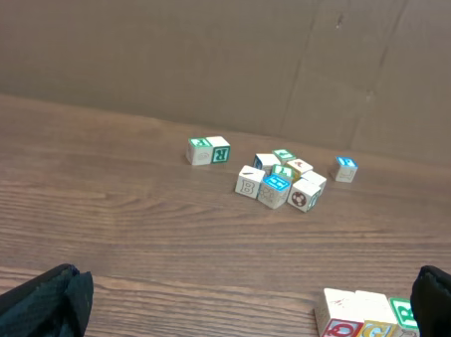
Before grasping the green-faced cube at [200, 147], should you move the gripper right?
Nope.
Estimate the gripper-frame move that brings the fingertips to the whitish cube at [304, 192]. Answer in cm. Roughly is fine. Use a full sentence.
Measured from the fingertips in gripper coordinates, the whitish cube at [304, 192] lies 8 cm right, 14 cm down and 30 cm forward.
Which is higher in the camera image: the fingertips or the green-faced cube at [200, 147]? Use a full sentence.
The green-faced cube at [200, 147] is higher in the camera image.
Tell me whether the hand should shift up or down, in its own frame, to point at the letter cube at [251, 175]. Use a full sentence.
To aim directly at the letter cube at [251, 175], the end effector must shift, in its own frame, down.
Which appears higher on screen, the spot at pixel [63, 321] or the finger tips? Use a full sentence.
The finger tips are higher in the image.
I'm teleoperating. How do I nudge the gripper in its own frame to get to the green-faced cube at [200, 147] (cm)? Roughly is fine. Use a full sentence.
The hand-frame displacement from the fingertips to the green-faced cube at [200, 147] is 6 cm left, 11 cm down and 37 cm forward.
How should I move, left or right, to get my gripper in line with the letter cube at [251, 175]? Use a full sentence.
To reach the letter cube at [251, 175], the hand has to go right.
